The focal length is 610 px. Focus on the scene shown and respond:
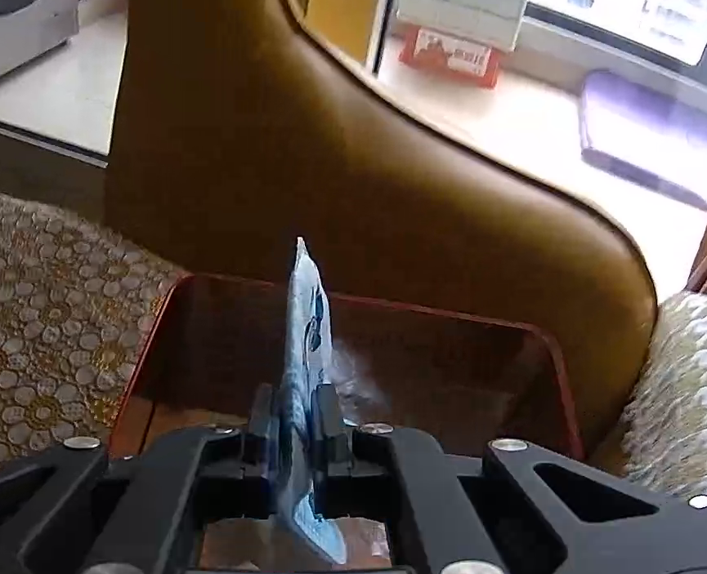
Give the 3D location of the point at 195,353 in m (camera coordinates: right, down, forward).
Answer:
(-0.074, 0.032, 0.281)

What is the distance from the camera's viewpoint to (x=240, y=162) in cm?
58.1

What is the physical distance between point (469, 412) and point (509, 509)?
21.3cm

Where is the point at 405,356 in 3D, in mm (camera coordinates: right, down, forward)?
(25, 33, 289)

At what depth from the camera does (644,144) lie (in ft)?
5.926

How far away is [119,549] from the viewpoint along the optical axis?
64 millimetres

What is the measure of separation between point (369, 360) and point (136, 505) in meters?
0.213

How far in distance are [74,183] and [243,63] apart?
64.1cm

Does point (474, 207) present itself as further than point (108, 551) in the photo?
Yes

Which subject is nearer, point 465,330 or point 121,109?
point 465,330

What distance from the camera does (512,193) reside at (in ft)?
1.846

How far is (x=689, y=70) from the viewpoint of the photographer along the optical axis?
6.514 ft

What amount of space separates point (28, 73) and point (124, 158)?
1261 mm

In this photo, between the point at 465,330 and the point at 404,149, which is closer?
the point at 465,330

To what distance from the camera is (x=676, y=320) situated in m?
0.545

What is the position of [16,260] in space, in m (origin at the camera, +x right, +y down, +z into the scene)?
(-0.207, -0.014, 0.337)

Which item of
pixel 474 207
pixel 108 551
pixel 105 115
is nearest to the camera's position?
pixel 108 551

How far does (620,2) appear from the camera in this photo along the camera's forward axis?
1.925 metres

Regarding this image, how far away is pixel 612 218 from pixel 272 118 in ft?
1.167

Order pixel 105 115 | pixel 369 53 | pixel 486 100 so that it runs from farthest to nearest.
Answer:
pixel 486 100, pixel 105 115, pixel 369 53

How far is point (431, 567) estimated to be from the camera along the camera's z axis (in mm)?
64

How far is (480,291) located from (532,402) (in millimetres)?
285
